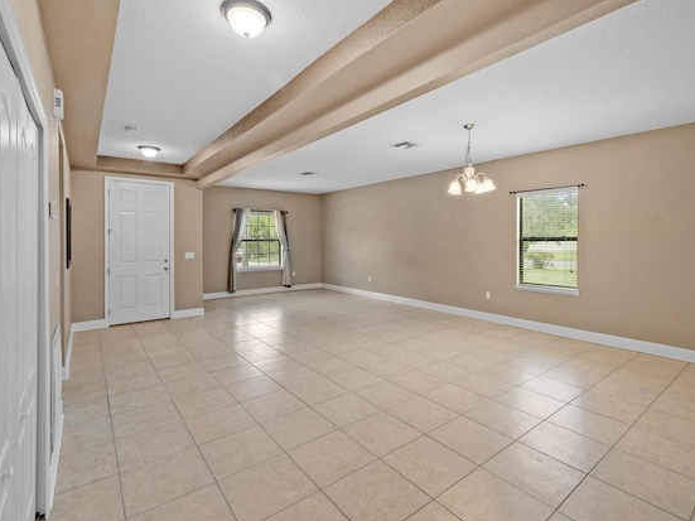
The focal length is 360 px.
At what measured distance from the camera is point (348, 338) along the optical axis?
4.94 m

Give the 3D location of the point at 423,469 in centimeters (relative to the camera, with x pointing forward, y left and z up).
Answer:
(216, -46, -126)

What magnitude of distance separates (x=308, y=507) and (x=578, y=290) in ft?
14.5

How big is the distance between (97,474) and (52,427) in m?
0.43

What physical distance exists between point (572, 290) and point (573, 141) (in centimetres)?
195

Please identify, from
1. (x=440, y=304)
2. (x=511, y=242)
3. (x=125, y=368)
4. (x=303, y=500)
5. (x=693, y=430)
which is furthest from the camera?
(x=440, y=304)

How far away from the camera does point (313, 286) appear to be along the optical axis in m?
9.71

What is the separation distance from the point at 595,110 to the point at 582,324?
2.74 metres

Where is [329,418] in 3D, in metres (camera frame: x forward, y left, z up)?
(2.78, 0.13, -1.21)

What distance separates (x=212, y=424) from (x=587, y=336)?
4.59 m

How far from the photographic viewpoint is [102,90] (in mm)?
2811

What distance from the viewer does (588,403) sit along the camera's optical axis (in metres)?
2.97

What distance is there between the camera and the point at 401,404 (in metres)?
2.99

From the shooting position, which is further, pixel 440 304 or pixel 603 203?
pixel 440 304

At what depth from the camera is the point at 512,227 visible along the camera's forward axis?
5417mm

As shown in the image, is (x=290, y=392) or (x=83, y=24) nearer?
(x=83, y=24)

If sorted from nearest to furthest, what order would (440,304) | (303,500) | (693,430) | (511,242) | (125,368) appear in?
(303,500)
(693,430)
(125,368)
(511,242)
(440,304)

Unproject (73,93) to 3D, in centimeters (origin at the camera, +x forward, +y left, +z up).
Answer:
(284, 212, 129)

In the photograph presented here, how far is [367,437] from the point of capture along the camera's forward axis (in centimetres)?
252

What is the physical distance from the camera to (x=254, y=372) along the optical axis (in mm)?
3726

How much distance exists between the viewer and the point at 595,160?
4.48 meters

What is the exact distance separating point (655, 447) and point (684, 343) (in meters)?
2.32
